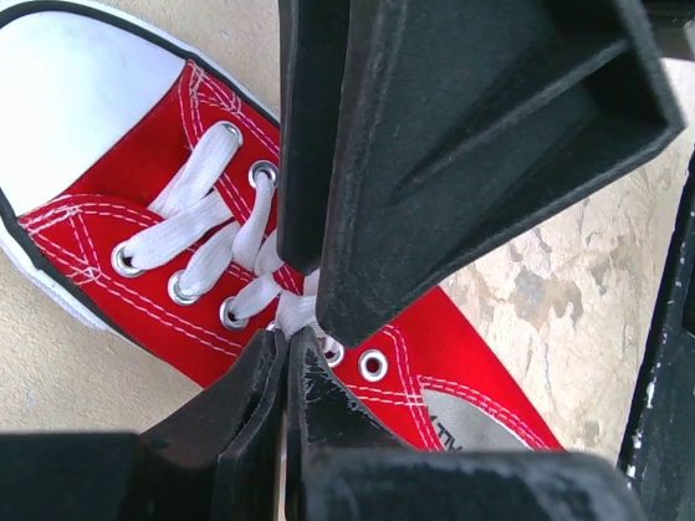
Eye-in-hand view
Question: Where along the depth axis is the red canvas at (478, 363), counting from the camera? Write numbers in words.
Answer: eighteen centimetres

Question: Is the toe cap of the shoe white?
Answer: Yes, it is white.

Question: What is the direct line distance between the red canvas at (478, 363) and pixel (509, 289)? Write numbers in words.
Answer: nine centimetres

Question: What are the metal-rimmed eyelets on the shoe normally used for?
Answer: Threading the laces through

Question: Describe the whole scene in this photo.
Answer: A red sneaker with white laces and a white toe cap lies on a worn beige surface. Black gripper fingers reach in from the top and bottom of the view, meeting near the laces.

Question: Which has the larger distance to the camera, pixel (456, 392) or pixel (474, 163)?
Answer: pixel (456, 392)

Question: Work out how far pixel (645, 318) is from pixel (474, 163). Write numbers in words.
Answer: twenty-four centimetres

